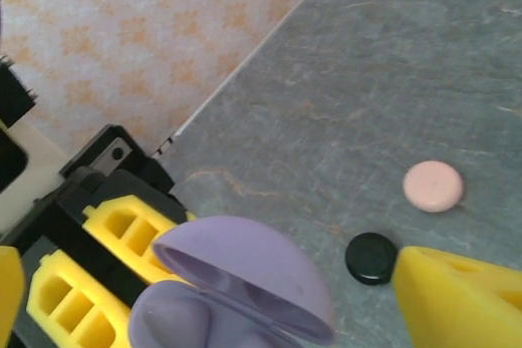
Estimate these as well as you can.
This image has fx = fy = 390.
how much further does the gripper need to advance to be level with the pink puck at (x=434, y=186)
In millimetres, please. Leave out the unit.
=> 227
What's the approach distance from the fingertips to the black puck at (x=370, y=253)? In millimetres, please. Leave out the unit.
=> 209
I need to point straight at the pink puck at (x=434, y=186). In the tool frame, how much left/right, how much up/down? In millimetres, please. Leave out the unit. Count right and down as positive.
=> (210, 143)
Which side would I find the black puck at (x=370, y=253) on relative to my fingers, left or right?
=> right
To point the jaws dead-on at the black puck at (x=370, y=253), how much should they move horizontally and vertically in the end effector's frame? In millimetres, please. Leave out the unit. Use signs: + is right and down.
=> (156, 207)
